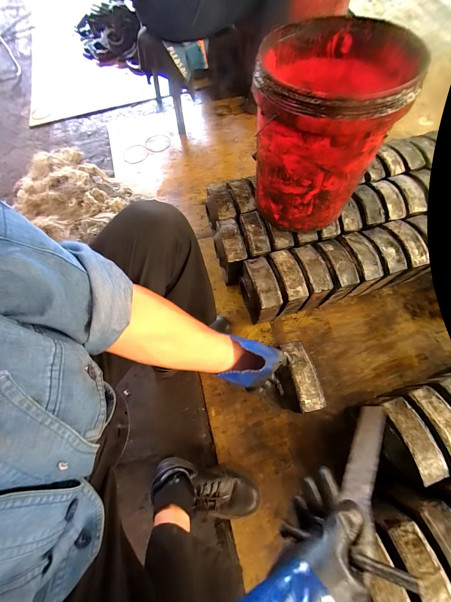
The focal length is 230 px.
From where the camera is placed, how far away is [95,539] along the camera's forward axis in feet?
0.964

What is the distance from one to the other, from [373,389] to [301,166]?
65.2cm

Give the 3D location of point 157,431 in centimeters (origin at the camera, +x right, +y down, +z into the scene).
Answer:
(-19.5, 37.7, 67.8)

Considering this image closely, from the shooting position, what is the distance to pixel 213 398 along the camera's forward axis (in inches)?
27.73

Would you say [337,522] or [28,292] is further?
[337,522]

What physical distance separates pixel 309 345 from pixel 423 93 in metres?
1.494

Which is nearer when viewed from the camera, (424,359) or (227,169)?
(424,359)

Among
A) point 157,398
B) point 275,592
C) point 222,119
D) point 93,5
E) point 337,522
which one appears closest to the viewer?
point 275,592

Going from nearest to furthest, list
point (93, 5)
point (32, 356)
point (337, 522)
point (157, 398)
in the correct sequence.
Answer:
point (32, 356)
point (337, 522)
point (157, 398)
point (93, 5)

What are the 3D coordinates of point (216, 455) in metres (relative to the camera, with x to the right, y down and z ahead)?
(-0.024, 0.427, 0.651)

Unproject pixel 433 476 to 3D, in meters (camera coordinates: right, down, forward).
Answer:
(0.423, 0.356, 0.477)

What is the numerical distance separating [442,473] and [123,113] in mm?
1859

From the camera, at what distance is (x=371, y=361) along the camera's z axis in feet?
2.423

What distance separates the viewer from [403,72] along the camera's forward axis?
0.457m

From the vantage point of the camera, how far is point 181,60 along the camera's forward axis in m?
0.980

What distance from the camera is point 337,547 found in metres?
0.246

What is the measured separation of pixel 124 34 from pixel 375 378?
219.5cm

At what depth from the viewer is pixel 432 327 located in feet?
2.533

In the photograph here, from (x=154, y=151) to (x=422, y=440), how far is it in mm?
1450

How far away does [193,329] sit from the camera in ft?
1.166

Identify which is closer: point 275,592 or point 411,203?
point 275,592

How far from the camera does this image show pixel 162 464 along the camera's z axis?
0.616 m

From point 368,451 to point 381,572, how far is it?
147mm
